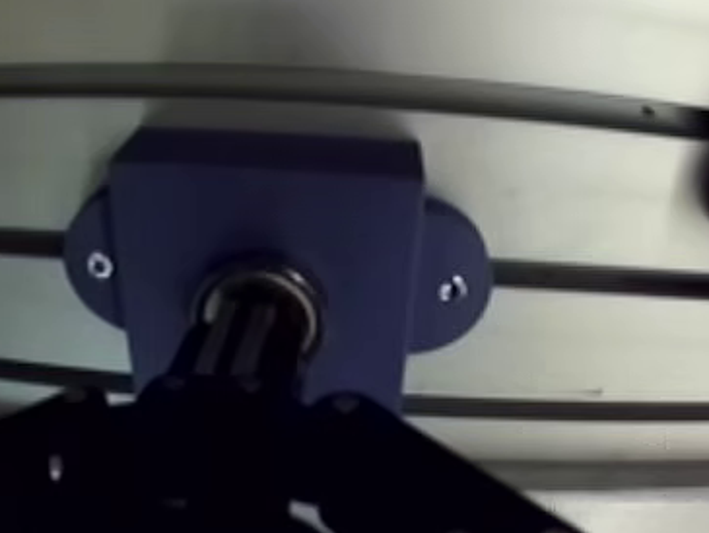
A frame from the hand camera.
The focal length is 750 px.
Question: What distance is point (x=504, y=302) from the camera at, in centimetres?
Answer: 21.2 centimetres.

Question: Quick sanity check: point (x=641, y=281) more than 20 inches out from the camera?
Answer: No.

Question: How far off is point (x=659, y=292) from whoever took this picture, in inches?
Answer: 8.3 inches.

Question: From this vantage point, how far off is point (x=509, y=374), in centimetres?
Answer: 22.5 centimetres.

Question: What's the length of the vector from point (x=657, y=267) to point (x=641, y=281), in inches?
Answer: 0.4 inches.

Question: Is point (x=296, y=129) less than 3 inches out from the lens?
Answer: No.

